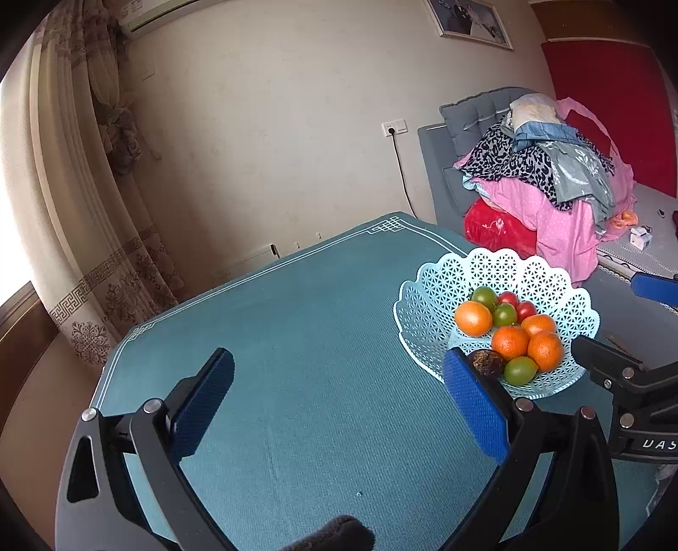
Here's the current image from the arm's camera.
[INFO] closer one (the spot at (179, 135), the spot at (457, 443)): the spot at (457, 443)
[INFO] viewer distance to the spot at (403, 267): 412 millimetres
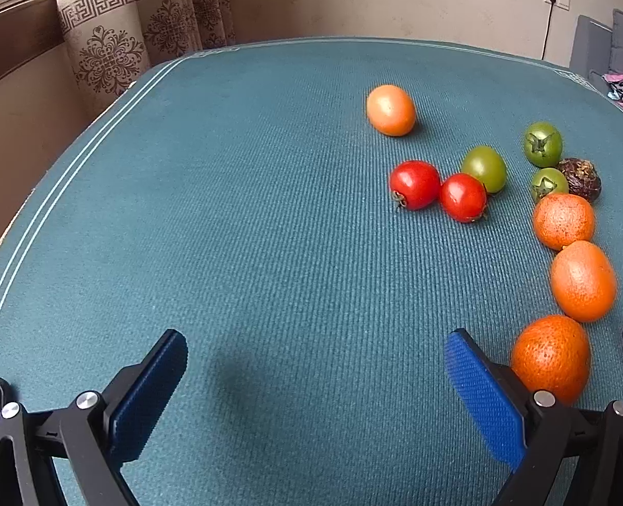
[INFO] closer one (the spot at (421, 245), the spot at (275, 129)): the spot at (421, 245)
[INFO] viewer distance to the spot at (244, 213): 177 millimetres
